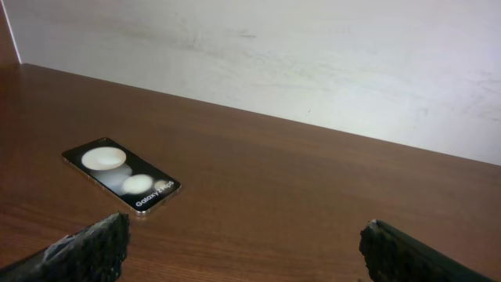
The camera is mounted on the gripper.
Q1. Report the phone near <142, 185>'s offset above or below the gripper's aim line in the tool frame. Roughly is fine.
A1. Down: 5 inches.

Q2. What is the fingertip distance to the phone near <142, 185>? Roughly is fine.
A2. 11 inches.

